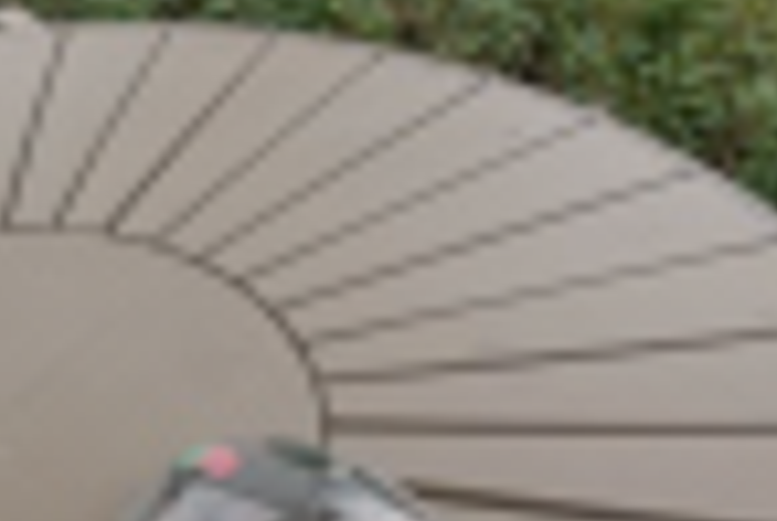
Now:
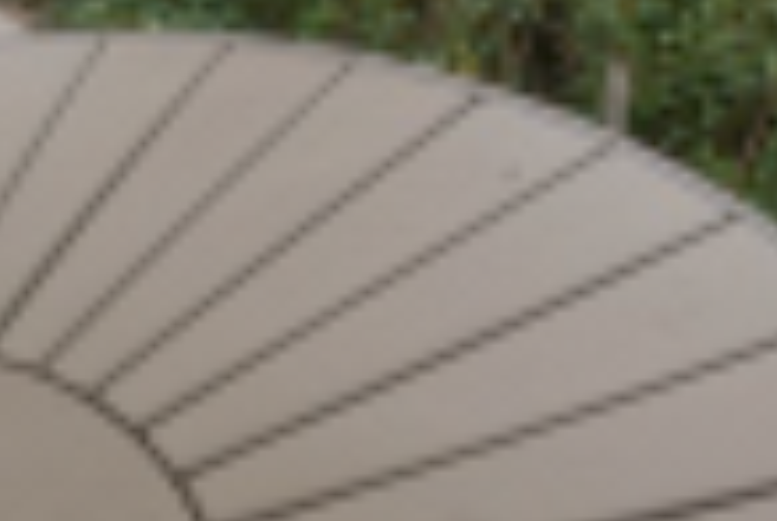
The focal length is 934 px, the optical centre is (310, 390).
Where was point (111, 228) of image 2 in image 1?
[200, 156]
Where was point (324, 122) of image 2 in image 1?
[363, 94]
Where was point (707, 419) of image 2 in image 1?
[674, 296]
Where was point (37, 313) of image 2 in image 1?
[150, 204]
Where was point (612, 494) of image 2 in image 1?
[603, 334]
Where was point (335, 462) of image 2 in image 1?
[394, 305]
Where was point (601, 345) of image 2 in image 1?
[590, 246]
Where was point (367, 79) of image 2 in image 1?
[395, 66]
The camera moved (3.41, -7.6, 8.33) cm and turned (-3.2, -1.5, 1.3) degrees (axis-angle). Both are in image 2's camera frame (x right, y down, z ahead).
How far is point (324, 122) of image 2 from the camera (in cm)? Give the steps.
Same point in image 1: (363, 94)
Lens distortion: too large to triangulate
Estimated depth ≈ 43.9 cm
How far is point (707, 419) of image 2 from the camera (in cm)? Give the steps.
Same point in image 1: (674, 296)
Lens distortion: too large to triangulate
Estimated depth ≈ 29.6 cm
